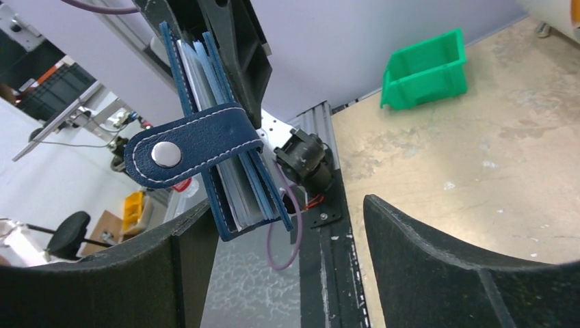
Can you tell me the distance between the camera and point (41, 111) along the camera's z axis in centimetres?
261.0

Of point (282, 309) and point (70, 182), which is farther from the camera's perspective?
point (70, 182)

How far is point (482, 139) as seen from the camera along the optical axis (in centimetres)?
50.9

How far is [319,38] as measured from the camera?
2.347ft

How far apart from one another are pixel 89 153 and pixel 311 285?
3.018 m

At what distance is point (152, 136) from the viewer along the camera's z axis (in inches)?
3.88

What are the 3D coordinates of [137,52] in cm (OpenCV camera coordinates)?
(-36.4, -26.8, 68.0)

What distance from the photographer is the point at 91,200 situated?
260.1 cm

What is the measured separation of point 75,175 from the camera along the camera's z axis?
8.419 ft

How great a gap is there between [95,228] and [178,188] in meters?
2.164

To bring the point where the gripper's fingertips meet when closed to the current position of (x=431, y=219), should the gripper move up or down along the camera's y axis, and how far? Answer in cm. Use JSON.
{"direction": "down", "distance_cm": 6.5}

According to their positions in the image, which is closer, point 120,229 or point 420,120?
point 420,120

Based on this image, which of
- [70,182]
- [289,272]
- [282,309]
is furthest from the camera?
[70,182]

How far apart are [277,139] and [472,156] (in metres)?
0.337

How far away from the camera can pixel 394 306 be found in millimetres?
104

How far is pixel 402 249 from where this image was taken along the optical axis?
3.78 inches

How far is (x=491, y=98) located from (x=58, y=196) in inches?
115.73

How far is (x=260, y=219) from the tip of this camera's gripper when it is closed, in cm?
2.6

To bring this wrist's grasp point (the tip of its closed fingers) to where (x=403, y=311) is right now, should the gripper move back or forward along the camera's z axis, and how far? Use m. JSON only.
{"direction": "back", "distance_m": 0.054}

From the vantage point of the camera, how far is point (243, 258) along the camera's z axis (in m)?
0.641

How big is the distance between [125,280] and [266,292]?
535 mm

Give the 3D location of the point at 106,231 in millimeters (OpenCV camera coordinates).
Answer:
(-1662, 554, 2584)

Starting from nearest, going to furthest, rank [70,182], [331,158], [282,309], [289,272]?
[282,309] < [289,272] < [331,158] < [70,182]

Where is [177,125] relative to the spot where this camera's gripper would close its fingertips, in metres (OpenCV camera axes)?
(-0.040, -0.031, -0.045)

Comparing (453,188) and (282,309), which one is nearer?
(453,188)

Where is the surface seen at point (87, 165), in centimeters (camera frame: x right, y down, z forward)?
(-191.3, -3.6, 270.8)
